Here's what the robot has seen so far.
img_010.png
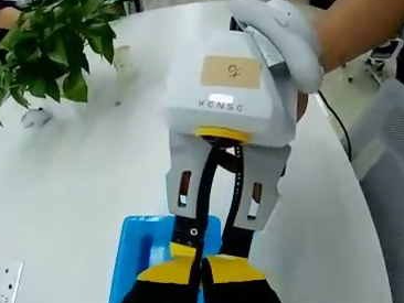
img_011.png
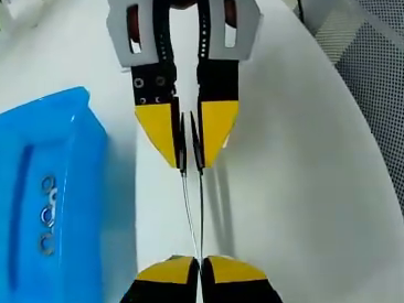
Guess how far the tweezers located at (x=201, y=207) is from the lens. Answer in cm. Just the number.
15.7

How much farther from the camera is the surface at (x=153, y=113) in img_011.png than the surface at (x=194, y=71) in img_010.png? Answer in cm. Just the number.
2.7

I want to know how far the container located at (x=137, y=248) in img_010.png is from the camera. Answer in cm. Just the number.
28.6

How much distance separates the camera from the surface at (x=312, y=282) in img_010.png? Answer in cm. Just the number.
23.6

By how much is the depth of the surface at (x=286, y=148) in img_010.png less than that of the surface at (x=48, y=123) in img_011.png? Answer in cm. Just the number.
2.5

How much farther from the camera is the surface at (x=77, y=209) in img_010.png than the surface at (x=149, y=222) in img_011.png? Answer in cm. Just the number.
19.7

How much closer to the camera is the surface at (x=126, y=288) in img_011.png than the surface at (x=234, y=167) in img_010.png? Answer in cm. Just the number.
4.1

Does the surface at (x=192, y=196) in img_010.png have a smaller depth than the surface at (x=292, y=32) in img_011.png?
Yes

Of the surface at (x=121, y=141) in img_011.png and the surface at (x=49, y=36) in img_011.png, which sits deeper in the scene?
surface at (x=49, y=36) in img_011.png

